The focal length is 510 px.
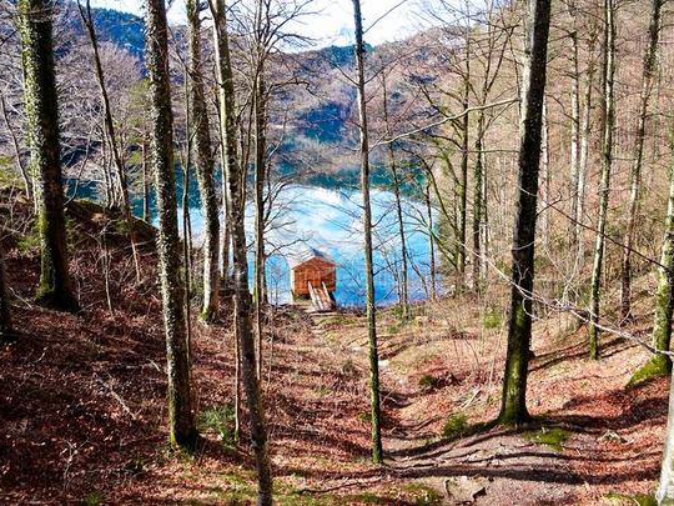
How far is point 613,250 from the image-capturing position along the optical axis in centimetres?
1560

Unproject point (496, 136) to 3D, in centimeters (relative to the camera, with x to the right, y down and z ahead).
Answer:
(781, -570, 2519)

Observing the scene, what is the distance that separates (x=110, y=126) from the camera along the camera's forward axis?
8.01m

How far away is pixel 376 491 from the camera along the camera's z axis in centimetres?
698

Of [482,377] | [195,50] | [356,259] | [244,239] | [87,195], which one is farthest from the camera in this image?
[87,195]

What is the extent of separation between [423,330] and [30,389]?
41.5ft

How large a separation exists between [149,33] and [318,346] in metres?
13.1

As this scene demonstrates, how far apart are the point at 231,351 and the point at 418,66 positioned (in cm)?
968

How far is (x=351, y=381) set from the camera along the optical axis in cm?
1344

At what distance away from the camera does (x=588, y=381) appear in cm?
978

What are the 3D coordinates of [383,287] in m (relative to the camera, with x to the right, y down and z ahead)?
(3.18, 2.38, 34.75)

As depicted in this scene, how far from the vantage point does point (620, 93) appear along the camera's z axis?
18.2 meters

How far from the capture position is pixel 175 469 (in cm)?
694

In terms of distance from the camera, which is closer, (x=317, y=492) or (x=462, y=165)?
(x=317, y=492)

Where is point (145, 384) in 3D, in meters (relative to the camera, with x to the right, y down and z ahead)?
(-3.48, 2.38, 9.16)

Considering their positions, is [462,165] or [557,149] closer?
[462,165]

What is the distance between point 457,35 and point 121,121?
47.2 feet

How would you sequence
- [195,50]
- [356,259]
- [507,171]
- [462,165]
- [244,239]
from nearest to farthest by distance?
1. [244,239]
2. [195,50]
3. [462,165]
4. [507,171]
5. [356,259]

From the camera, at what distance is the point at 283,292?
32831mm

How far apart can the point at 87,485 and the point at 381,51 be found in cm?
1338

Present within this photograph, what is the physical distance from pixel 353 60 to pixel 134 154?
19.7 m

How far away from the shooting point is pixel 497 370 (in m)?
12.3

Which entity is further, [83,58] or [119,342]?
[83,58]
